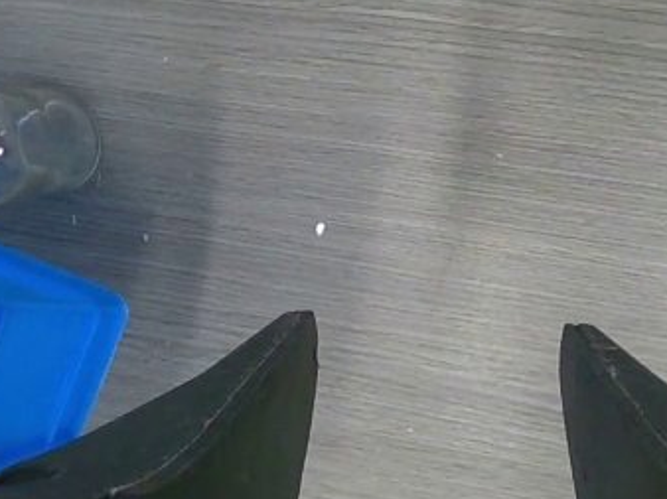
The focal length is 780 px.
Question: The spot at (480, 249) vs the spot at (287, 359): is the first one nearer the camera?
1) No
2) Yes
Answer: 1

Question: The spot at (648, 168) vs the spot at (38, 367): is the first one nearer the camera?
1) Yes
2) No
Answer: 2

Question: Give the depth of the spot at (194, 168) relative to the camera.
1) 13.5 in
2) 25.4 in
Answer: 1

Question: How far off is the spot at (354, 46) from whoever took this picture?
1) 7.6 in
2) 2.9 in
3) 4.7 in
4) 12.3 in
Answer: 4

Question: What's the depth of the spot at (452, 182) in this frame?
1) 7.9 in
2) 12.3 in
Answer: 2

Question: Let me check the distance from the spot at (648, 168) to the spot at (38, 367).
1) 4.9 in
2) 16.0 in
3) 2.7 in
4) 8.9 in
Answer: 4

